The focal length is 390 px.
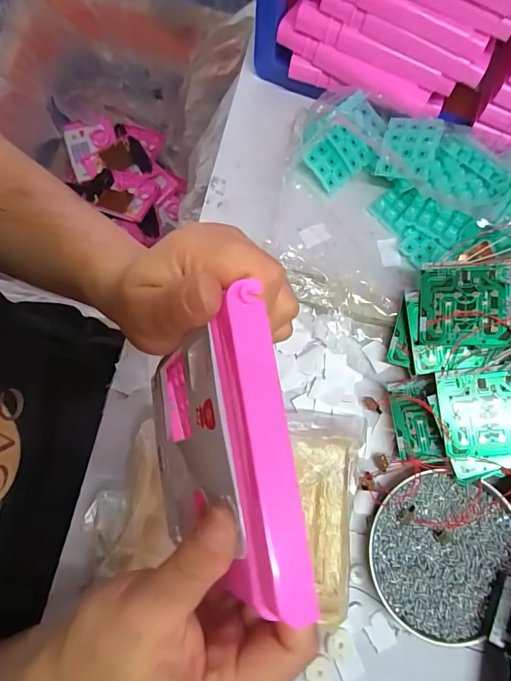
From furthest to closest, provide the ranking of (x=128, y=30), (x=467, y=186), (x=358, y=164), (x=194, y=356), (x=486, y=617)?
(x=128, y=30), (x=358, y=164), (x=467, y=186), (x=486, y=617), (x=194, y=356)

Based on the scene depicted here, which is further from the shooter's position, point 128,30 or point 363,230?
point 128,30

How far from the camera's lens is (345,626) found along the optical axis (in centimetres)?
30.1

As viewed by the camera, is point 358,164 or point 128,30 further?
point 128,30

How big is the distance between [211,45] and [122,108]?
439mm

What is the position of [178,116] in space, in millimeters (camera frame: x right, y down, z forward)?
(-217, -635, 1212)

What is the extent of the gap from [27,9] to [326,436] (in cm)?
106.2

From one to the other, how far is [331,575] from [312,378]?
168 mm

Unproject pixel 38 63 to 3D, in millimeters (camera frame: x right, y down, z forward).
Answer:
(-476, -604, 964)

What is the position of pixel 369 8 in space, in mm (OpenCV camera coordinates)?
(102, -289, 370)

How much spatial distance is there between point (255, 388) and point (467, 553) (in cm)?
29.4

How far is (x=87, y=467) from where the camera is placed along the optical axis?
342 mm

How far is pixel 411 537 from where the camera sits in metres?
0.317

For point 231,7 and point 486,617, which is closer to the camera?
point 486,617

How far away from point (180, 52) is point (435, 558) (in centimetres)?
123.6

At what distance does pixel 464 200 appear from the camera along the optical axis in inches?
14.76

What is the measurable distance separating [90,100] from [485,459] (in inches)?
47.39

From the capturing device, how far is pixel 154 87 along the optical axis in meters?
1.184

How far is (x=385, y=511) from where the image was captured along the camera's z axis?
1.059 ft

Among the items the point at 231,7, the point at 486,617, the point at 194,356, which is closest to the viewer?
the point at 194,356

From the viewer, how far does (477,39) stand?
35.5 centimetres

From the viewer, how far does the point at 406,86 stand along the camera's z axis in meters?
0.391

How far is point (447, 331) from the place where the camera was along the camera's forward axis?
0.331 metres
